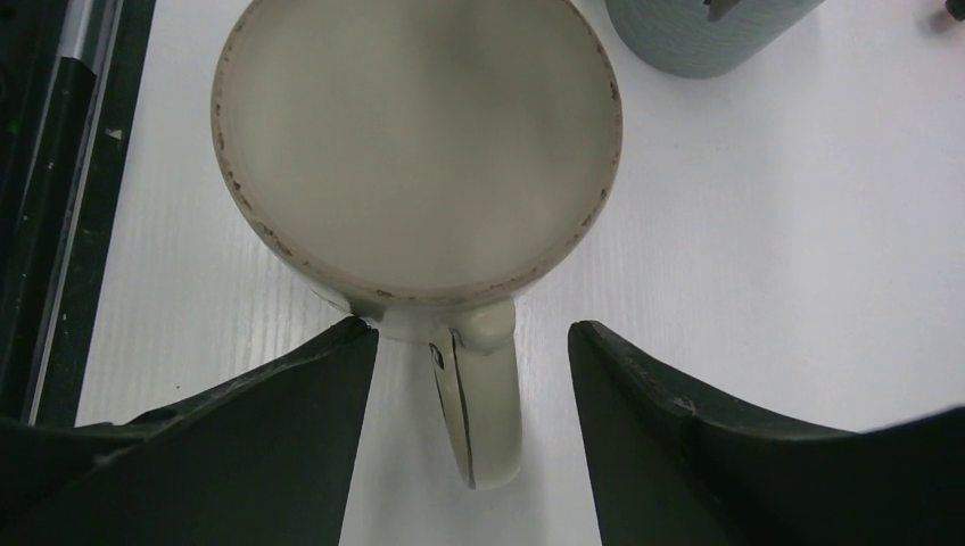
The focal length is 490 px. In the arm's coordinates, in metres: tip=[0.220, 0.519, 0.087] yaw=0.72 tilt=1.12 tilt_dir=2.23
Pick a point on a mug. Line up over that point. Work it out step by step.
Mug: at (417, 118)
Going straight down, the gripper lands at: (470, 330)
Gap right in the picture ≈ -0.019 m
Gap up in the picture ≈ 0.046 m
Picture right, in the arm's axes = (cos(yaw), sin(yaw)) = (cos(0.72), sin(0.72)) = (0.752, 0.659)
Picture up, in the arm's axes = (-sin(yaw), cos(yaw)) = (-0.659, 0.752)
Move = gap right × picture right + gap up × picture up = -0.019 × (0.752, 0.659) + 0.046 × (-0.659, 0.752) = (-0.045, 0.022) m
Goal = tip + move = (0.220, 0.519) + (-0.045, 0.022) = (0.175, 0.541) m
Length of the move = √((-0.045)² + 0.022²) = 0.050 m
Lined up already (within 0.02 m)? 0.050 ≥ 0.02, so no
